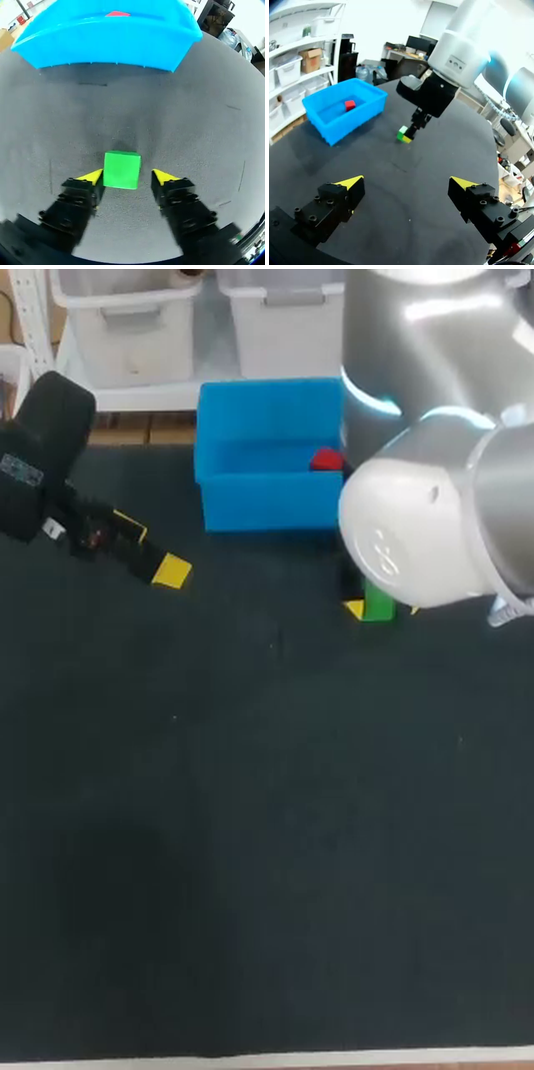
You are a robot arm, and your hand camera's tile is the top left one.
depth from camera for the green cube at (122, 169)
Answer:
8.8 cm.
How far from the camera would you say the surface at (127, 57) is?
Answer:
11.4 cm.
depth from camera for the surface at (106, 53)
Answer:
10.8 cm.
